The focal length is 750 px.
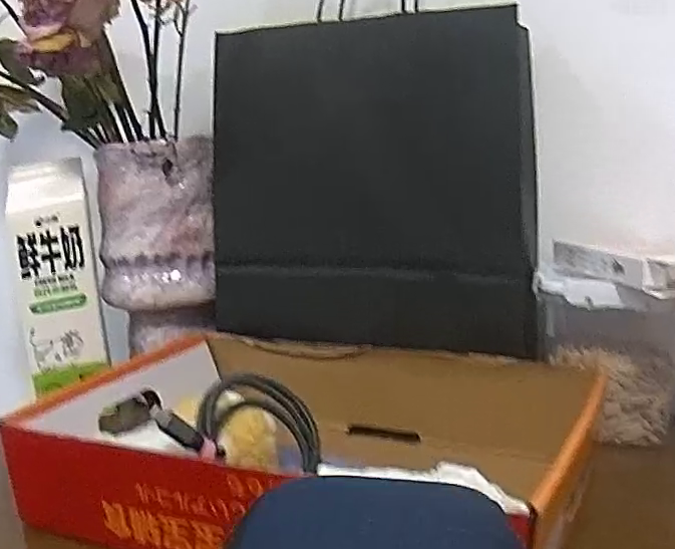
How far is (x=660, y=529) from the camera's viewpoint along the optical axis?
15.43 inches

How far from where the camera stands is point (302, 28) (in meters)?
0.572

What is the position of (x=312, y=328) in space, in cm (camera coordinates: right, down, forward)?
(-2.0, 4.3, 59.3)

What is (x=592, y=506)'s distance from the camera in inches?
16.78

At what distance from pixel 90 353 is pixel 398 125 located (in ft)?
1.077

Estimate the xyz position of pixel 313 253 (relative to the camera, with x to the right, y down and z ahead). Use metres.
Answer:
(-0.019, -0.017, 0.589)

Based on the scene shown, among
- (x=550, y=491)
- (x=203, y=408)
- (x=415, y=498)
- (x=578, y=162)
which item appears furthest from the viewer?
(x=578, y=162)

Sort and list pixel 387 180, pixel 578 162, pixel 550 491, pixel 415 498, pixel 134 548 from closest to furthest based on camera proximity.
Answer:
pixel 415 498, pixel 550 491, pixel 134 548, pixel 387 180, pixel 578 162

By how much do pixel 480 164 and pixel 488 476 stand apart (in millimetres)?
219

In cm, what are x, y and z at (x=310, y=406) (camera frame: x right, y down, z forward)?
(-2.1, 10.4, 58.0)

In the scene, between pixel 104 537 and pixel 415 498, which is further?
pixel 104 537

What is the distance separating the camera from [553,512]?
31.4 centimetres

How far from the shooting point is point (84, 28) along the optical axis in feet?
1.767

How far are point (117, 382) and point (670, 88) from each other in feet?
1.635

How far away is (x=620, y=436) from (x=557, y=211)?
0.671 feet

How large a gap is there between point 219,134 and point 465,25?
0.709 feet

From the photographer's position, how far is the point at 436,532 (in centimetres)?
14.6

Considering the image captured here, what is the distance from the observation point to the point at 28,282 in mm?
617

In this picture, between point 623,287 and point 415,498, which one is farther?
point 623,287

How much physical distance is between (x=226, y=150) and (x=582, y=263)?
11.50 inches

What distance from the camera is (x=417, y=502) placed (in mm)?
155

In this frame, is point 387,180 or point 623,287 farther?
point 387,180

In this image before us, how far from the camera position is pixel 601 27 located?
588 mm
